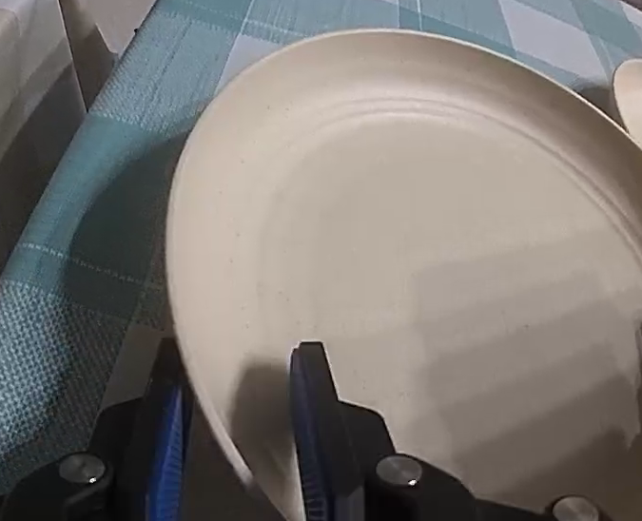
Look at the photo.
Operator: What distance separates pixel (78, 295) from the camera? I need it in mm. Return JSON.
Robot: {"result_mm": 168}
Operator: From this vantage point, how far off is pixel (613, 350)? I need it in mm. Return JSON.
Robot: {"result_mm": 180}
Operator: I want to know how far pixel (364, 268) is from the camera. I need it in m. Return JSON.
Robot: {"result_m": 0.173}
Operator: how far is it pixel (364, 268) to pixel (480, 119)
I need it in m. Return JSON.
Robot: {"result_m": 0.091}
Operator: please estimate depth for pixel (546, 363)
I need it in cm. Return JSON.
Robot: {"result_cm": 17.2}
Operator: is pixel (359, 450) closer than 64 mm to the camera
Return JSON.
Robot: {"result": false}
